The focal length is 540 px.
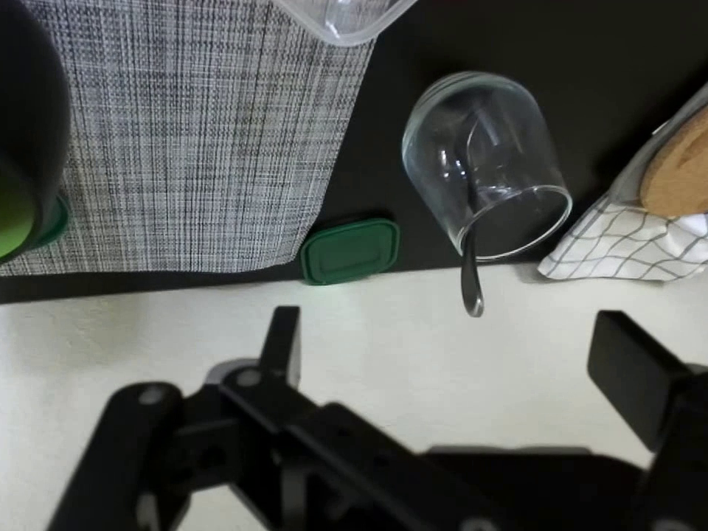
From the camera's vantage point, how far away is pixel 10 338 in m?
0.405

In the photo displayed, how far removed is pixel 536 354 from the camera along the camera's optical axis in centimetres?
55.2

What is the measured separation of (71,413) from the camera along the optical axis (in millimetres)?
390

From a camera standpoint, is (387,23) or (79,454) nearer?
(387,23)

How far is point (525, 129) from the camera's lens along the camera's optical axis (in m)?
0.340

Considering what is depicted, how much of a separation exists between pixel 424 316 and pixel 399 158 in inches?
7.61

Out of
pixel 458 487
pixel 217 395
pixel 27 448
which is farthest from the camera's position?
pixel 27 448

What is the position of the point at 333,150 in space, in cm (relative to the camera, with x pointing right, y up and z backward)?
(-1.4, 7.9, -37.0)

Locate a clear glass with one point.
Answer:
[489,162]

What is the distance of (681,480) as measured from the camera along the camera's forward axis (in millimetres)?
80

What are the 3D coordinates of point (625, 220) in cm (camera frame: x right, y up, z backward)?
(27.7, 4.6, -56.1)

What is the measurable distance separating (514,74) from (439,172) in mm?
88

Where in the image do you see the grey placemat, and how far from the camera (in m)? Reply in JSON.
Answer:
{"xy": [198, 133], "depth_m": 0.329}

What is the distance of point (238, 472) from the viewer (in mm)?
115

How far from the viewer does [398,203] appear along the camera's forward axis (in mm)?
444

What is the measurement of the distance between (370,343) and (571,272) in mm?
253

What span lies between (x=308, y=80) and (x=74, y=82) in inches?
4.95

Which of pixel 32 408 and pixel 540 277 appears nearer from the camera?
pixel 32 408

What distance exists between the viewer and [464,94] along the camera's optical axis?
343 mm
